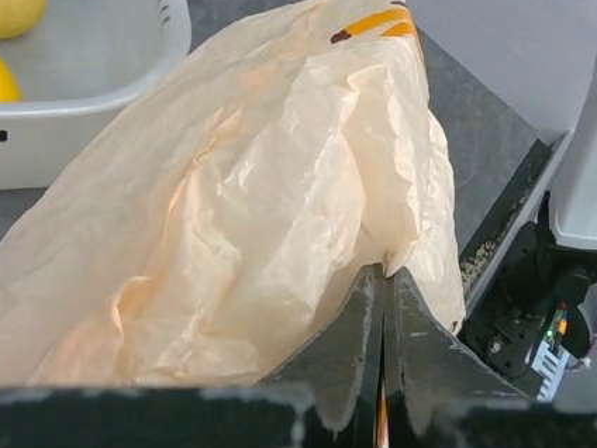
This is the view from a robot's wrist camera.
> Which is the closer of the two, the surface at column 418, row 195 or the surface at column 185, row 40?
surface at column 418, row 195
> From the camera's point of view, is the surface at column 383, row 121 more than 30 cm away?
No.
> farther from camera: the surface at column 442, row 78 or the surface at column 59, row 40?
surface at column 442, row 78
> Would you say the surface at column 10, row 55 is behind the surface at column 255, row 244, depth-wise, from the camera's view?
Yes.
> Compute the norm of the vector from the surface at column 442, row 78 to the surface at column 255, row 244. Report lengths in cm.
70.5
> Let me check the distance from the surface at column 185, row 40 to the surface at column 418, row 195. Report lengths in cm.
36.2
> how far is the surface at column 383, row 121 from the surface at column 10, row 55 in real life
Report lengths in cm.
52.6
